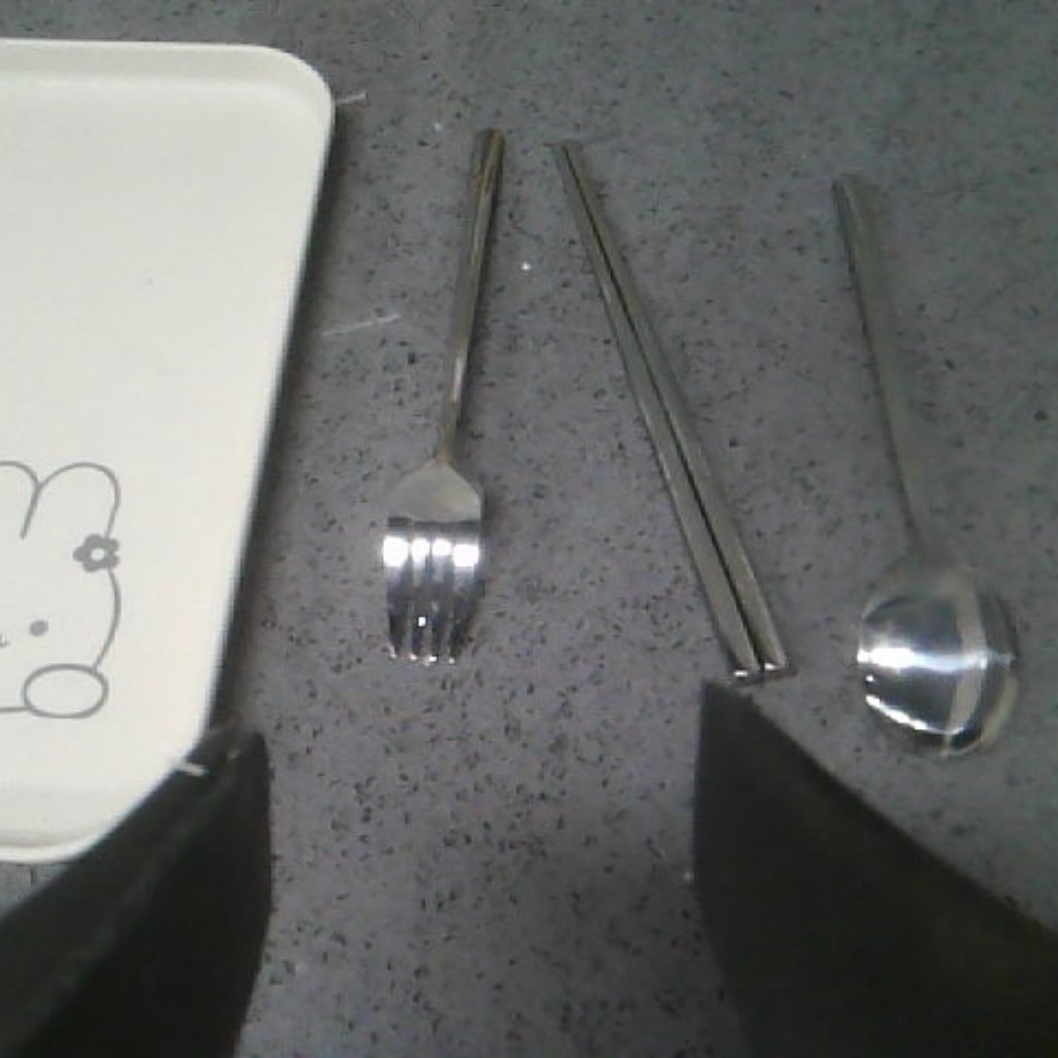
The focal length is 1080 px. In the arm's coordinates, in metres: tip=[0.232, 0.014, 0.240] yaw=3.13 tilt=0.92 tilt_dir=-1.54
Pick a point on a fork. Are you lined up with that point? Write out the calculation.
Fork: pixel (433, 549)
Where the gripper would land if lowered vertically: (537, 988)
Error right in the image ≈ -0.021 m
Error up in the image ≈ 0.104 m
Image right, in the arm's axes = (cos(yaw), sin(yaw)) = (cos(3.13), sin(3.13)) = (-1.000, 0.012)
Image up, in the arm's axes = (-sin(yaw), cos(yaw)) = (-0.012, -1.000)
Move = error right · image right + error up · image up = -0.021 · (-1.000, 0.012) + 0.104 · (-0.012, -1.000) = (0.020, -0.104) m
Target = tip + move = (0.232, 0.014) + (0.020, -0.104) = (0.252, -0.090) m
Distance to move = √(0.020² + (-0.104)²) = 0.106 m
Lined up (within 0.02 m)? 0.106 ≥ 0.02, so no
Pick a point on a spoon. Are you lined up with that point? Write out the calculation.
Spoon: pixel (937, 651)
Where the gripper would land if lowered vertically: (537, 988)
Error right in the image ≈ 0.098 m
Error up in the image ≈ 0.071 m
Image right, in the arm's axes = (cos(yaw), sin(yaw)) = (cos(3.13), sin(3.13)) = (-1.000, 0.012)
Image up, in the arm's axes = (-sin(yaw), cos(yaw)) = (-0.012, -1.000)
Move = error right · image right + error up · image up = 0.098 · (-1.000, 0.012) + 0.071 · (-0.012, -1.000) = (-0.099, -0.070) m
Target = tip + move = (0.232, 0.014) + (-0.099, -0.070) = (0.133, -0.056) m
Distance to move = √((-0.099)² + (-0.070)²) = 0.121 m
Lined up (within 0.02 m)? 0.121 ≥ 0.02, so no
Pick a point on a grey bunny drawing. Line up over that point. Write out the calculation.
Grey bunny drawing: pixel (1, 627)
Where the gripper would land if lowered vertically: (537, 988)
Error right in the image ≈ -0.130 m
Error up in the image ≈ 0.086 m
Image right, in the arm's axes = (cos(yaw), sin(yaw)) = (cos(3.13), sin(3.13)) = (-1.000, 0.012)
Image up, in the arm's axes = (-sin(yaw), cos(yaw)) = (-0.012, -1.000)
Move = error right · image right + error up · image up = -0.130 · (-1.000, 0.012) + 0.086 · (-0.012, -1.000) = (0.129, -0.088) m
Target = tip + move = (0.232, 0.014) + (0.129, -0.088) = (0.361, -0.074) m
Distance to move = √(0.129² + (-0.088)²) = 0.156 m
Lined up to begin with (within 0.02 m)? 0.156 ≥ 0.02, so no
